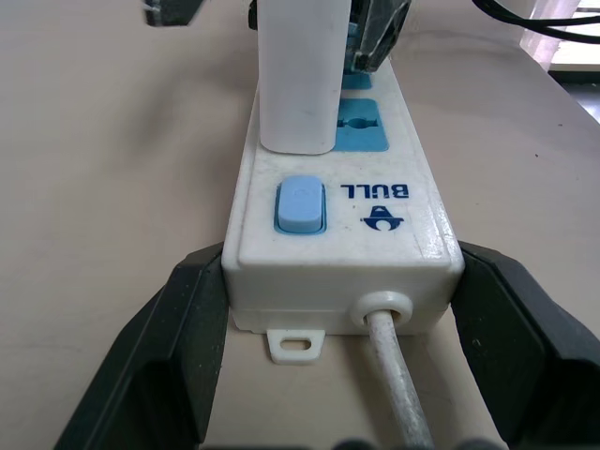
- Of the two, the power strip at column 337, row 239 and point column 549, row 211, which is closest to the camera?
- The power strip at column 337, row 239.
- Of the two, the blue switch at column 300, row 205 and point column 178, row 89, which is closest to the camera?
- The blue switch at column 300, row 205.
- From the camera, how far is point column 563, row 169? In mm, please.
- Roughly 160 mm.
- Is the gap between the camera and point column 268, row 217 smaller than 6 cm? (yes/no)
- No.
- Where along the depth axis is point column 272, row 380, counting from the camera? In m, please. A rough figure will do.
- Roughly 0.10 m.
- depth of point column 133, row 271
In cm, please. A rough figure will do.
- Roughly 12 cm.
